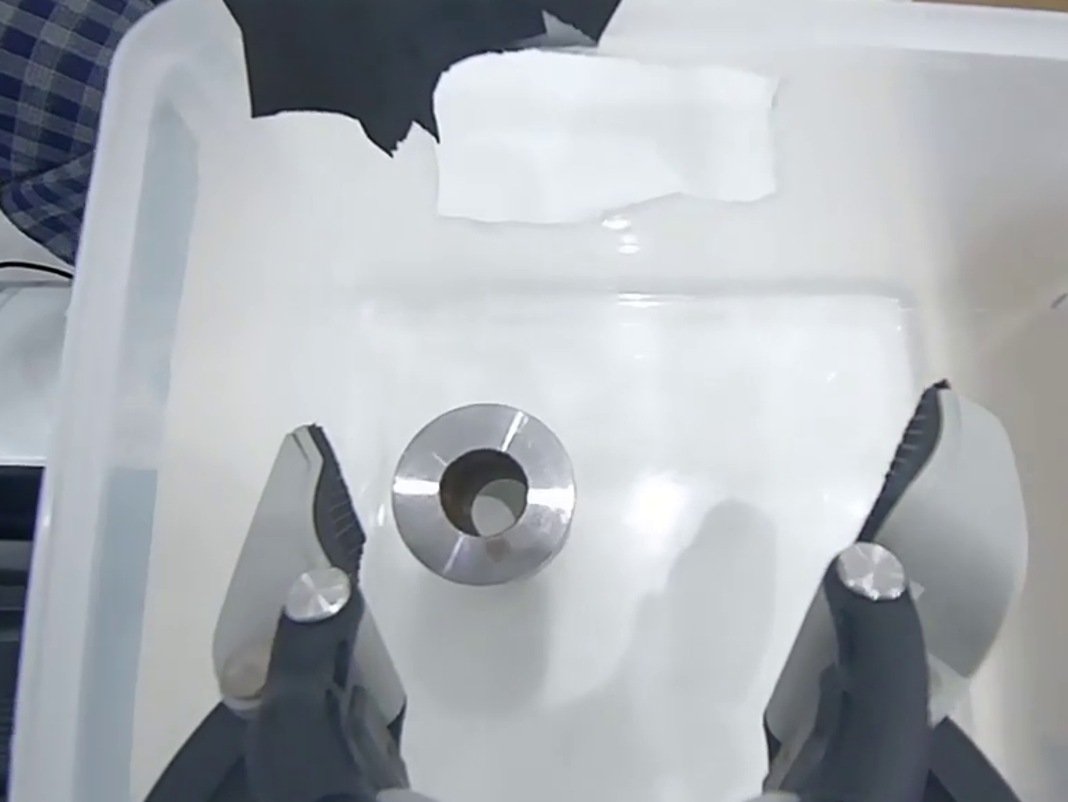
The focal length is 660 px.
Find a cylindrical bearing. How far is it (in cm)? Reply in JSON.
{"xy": [483, 496], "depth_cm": 18.3}
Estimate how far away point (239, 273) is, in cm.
14.1
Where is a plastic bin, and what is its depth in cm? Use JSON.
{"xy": [1020, 209], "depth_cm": 15.5}
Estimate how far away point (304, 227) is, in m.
0.162
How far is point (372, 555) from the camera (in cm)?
17.9
